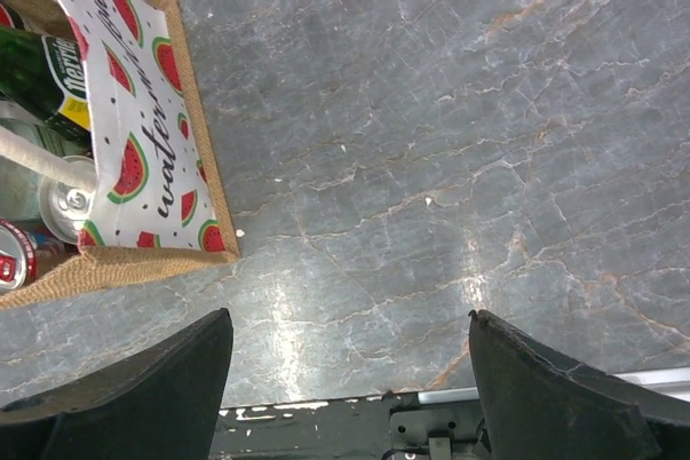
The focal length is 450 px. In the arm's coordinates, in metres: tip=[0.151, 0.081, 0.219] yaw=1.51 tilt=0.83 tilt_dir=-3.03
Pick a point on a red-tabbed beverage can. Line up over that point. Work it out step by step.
Red-tabbed beverage can: at (23, 251)
Spot straight below the gripper: (398, 276)
Offset right in the image ≈ -0.209 m
Offset up in the image ≈ 0.022 m
Image right, in the arm's axes = (cos(yaw), sin(yaw)) = (cos(1.51), sin(1.51)) = (0.061, 0.998)
Image up, in the arm's axes = (-sin(yaw), cos(yaw)) = (-0.998, 0.061)
Move = offset right * image right + offset up * image up = -0.209 * (0.061, 0.998) + 0.022 * (-0.998, 0.061) = (-0.035, -0.207) m
New position = tip + move = (0.151, 0.081) + (-0.035, -0.207) = (0.116, -0.126) m
Length of the move = sqrt((-0.035)^2 + (-0.207)^2) = 0.210 m
Lined up to begin with (within 0.02 m)? 0.210 >= 0.02, so no
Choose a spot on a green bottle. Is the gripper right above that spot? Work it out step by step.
Green bottle: at (36, 69)
Spot straight below the gripper: (398, 276)
Offset right in the image ≈ -0.183 m
Offset up in the image ≈ 0.120 m
Image right, in the arm's axes = (cos(yaw), sin(yaw)) = (cos(1.51), sin(1.51)) = (0.061, 0.998)
Image up, in the arm's axes = (-sin(yaw), cos(yaw)) = (-0.998, 0.061)
Move = offset right * image right + offset up * image up = -0.183 * (0.061, 0.998) + 0.120 * (-0.998, 0.061) = (-0.131, -0.175) m
New position = tip + move = (0.151, 0.081) + (-0.131, -0.175) = (0.020, -0.094) m
Length of the move = sqrt((-0.131)^2 + (-0.175)^2) = 0.219 m
Lined up (within 0.02 m)? 0.219 >= 0.02, so no
